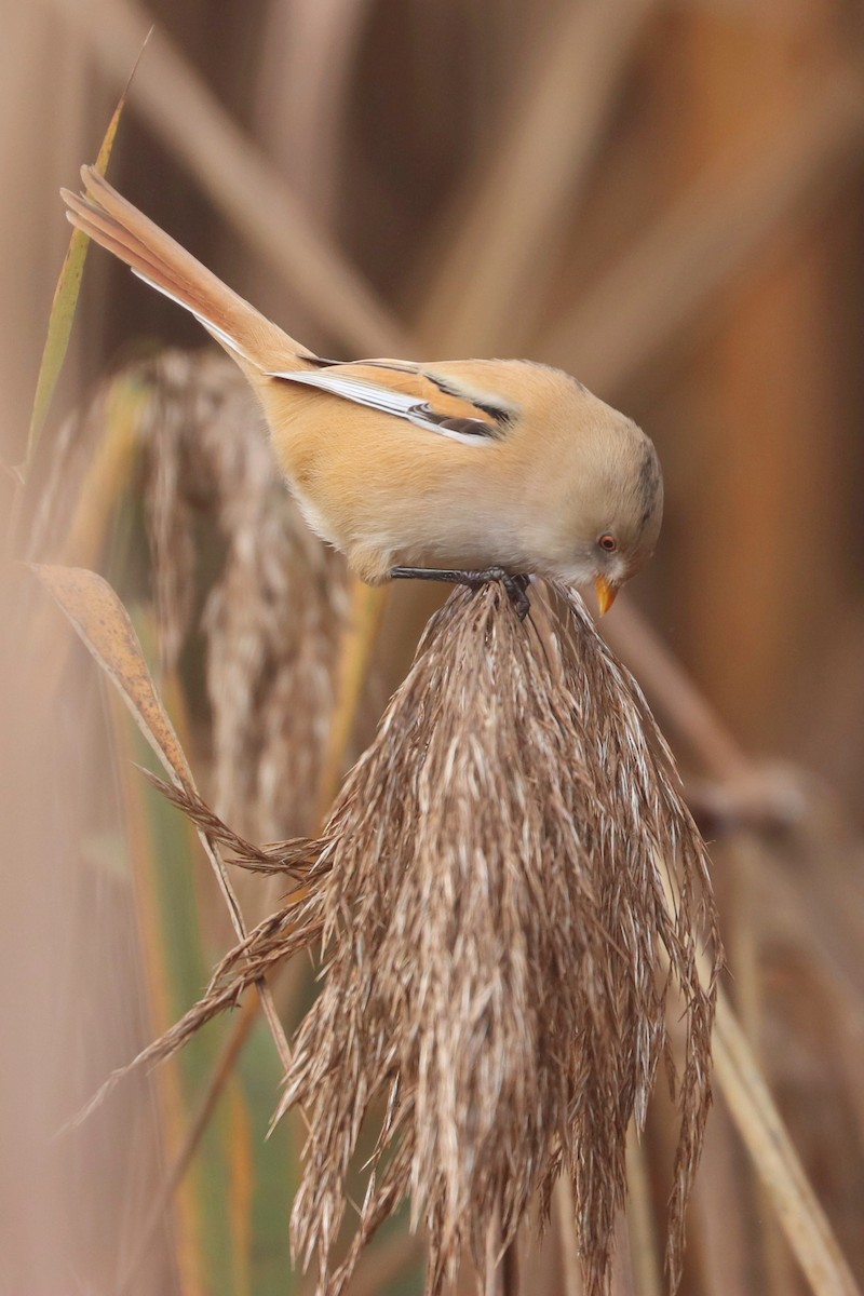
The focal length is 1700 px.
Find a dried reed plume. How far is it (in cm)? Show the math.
Position in the image: (244, 589)
Edge pixels: (154, 359), (306, 829)
Apparent span = √((306 - 154)² + (829 - 359)²) = 494 px
Actual span ≈ 12.5 cm
Distance = focal length · actual span / apparent span = 1700 · 12.5 / 494 = 43.0 cm
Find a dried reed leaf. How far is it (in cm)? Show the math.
Position in the image: (148, 715)
Edge pixels: (73, 568), (287, 1062)
Apparent span = √((287 - 73)² + (1062 - 568)²) = 538 px
Actual span ≈ 10.8 cm
Distance = focal length · actual span / apparent span = 1700 · 10.8 / 538 = 34.1 cm
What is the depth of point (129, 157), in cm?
47.0
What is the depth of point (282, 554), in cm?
43.2
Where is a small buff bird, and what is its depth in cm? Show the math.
Position in the image: (420, 442)
Edge pixels: (67, 214), (643, 562)
Apparent span = √((643 - 67)² + (562 - 214)²) = 673 px
Actual span ≈ 15.2 cm
Distance = focal length · actual span / apparent span = 1700 · 15.2 / 673 = 38.4 cm
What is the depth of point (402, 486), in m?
0.386
